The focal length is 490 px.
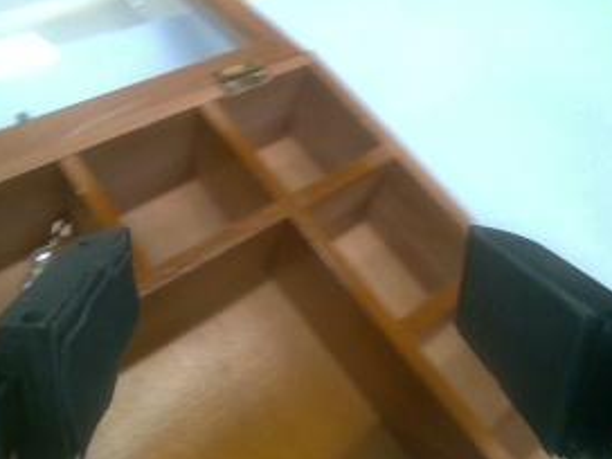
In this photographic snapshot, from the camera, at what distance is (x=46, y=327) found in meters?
0.061

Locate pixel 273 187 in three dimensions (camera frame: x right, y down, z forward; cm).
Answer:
(-1.3, -1.7, 19.4)

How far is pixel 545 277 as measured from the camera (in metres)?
0.081

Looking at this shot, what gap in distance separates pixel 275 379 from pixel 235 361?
19 millimetres

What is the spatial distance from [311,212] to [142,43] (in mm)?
161

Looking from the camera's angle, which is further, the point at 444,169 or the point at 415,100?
the point at 415,100

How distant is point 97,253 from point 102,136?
0.115 m

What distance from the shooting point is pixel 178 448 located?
0.181 m

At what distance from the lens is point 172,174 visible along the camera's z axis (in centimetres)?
22.7

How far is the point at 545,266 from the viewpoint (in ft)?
0.278

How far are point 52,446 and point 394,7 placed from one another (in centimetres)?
37.9

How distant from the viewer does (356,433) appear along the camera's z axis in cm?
20.6

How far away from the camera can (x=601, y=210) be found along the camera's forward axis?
325mm

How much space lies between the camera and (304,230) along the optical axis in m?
0.188

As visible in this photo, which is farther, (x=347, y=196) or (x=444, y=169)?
(x=444, y=169)

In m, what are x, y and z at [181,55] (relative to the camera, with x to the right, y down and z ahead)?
(-0.075, -0.104, 0.283)

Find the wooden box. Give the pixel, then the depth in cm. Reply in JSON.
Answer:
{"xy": [223, 295], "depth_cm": 20.6}

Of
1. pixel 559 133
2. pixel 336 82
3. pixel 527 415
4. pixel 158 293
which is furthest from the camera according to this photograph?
pixel 559 133
